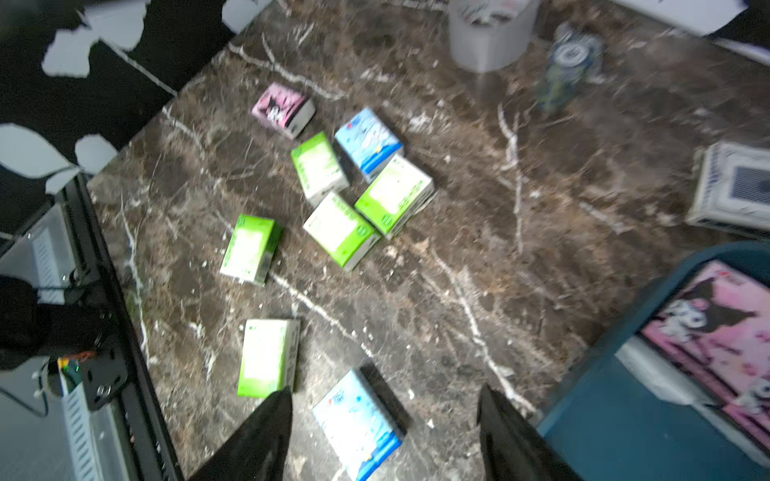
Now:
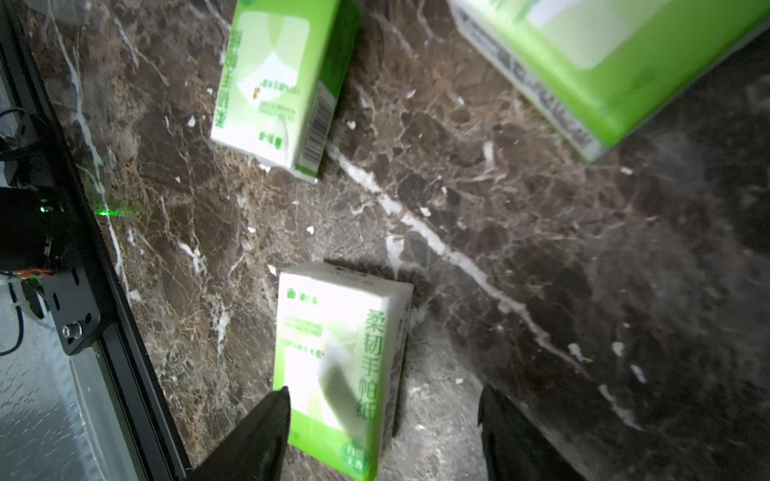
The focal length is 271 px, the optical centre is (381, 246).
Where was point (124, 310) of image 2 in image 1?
[142, 372]
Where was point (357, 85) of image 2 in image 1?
[281, 248]
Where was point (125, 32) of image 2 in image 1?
[171, 223]
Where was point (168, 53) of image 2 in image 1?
[195, 234]
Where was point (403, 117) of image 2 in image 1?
[297, 259]
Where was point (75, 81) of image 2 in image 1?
[132, 245]
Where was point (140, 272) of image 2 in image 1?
[159, 345]
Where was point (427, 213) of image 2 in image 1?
[306, 293]
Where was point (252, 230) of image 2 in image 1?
[232, 310]
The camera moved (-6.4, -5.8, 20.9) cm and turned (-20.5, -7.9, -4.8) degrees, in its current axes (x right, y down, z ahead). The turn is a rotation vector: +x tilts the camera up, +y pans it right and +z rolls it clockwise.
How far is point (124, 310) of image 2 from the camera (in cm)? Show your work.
Same point in image 1: (142, 372)
Lens distortion: small, but non-square pixels can throw off triangulation
Depth by eye ≈ 21.2 cm
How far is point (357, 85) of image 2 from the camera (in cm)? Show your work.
Same point in image 1: (281, 248)
Lens distortion: small, but non-square pixels can throw off triangulation
Depth by eye ≈ 13.1 cm
